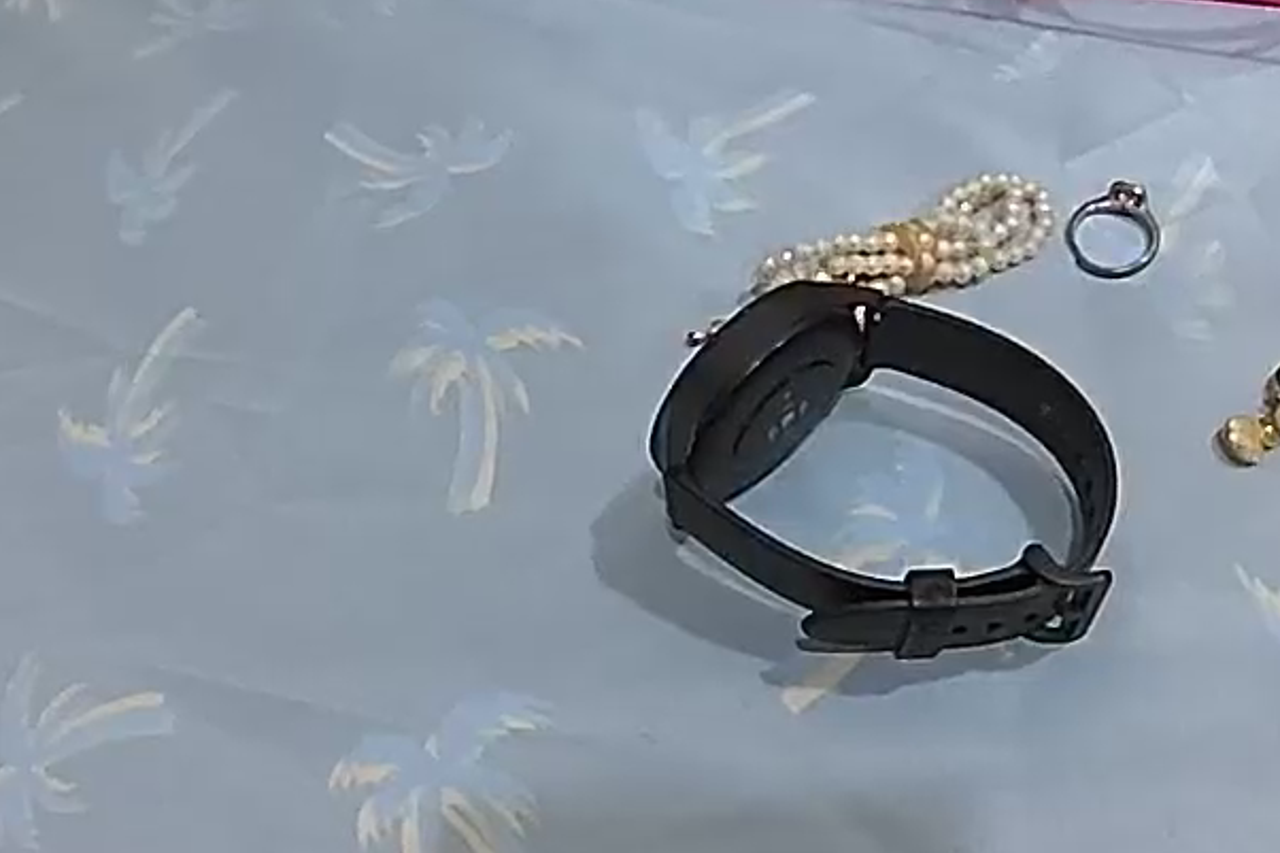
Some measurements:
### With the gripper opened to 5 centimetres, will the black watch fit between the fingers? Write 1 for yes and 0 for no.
0

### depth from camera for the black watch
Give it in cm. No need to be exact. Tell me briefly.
Depth: 23 centimetres.

